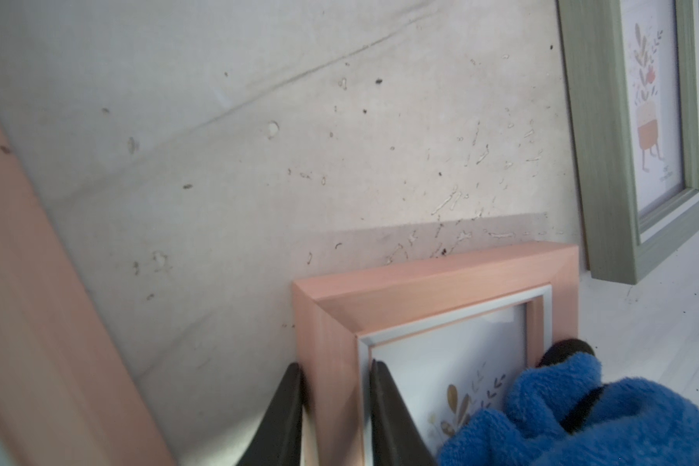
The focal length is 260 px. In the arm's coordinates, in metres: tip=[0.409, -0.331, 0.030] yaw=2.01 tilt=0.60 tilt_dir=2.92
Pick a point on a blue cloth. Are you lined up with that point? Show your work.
Blue cloth: pixel (644, 426)
Where the gripper would land, going straight down: (341, 377)
Gap right in the picture ≈ 0.100 m
Gap up in the picture ≈ -0.016 m
Picture right, in the arm's axes = (cos(yaw), sin(yaw)) = (cos(2.01), sin(2.01)) = (-0.425, 0.905)
Picture up, in the arm's axes = (-sin(yaw), cos(yaw)) = (-0.905, -0.425)
Move = gap right × picture right + gap up × picture up = 0.100 × (-0.425, 0.905) + (-0.016) × (-0.905, -0.425) = (-0.028, 0.097) m
New position = tip + move = (0.409, -0.331) + (-0.028, 0.097) = (0.381, -0.234) m
Length of the move = √((-0.028)² + 0.097²) = 0.101 m
Lined up (within 0.02 m)? 0.101 ≥ 0.02, so no
